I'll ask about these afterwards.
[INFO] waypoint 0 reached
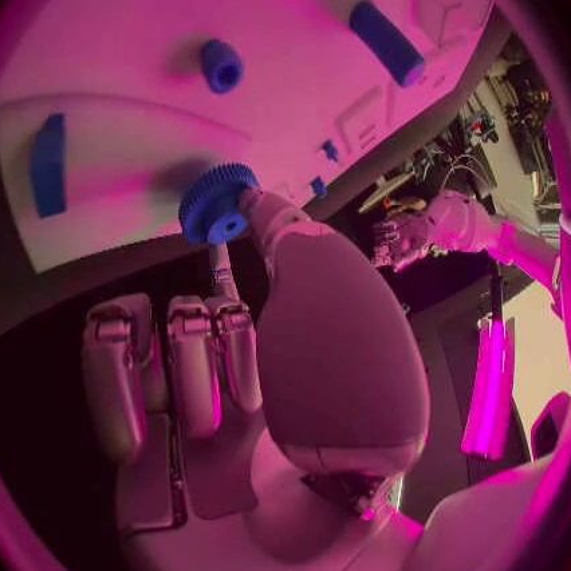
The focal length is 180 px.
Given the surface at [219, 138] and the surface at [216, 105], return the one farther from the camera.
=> the surface at [219, 138]
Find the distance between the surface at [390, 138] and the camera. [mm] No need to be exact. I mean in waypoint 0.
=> 252 mm
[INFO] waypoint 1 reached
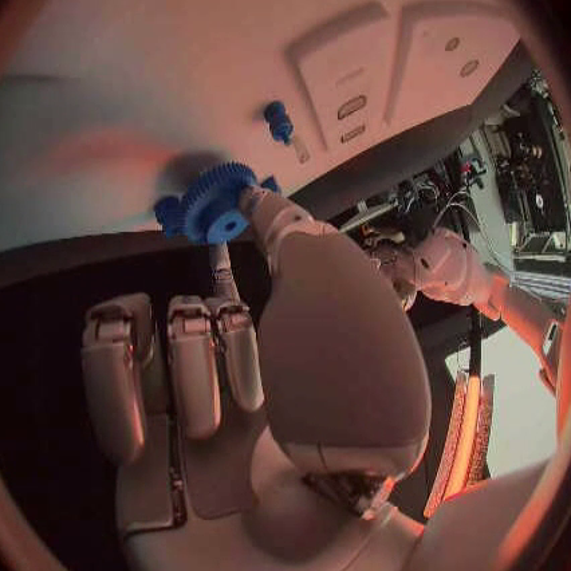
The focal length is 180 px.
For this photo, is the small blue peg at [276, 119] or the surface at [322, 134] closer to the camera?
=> the small blue peg at [276, 119]
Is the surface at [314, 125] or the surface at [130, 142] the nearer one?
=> the surface at [130, 142]
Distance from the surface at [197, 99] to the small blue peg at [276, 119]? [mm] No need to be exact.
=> 45 mm
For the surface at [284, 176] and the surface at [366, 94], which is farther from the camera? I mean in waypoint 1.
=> the surface at [284, 176]
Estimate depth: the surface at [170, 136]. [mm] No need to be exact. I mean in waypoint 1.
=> 69 mm
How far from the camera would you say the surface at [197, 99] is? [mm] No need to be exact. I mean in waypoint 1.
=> 60 mm
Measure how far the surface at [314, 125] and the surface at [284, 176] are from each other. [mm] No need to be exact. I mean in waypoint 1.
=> 69 mm
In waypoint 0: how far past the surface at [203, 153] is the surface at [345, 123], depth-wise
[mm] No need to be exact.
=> 46 mm
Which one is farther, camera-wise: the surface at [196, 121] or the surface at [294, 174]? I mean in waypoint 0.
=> the surface at [294, 174]
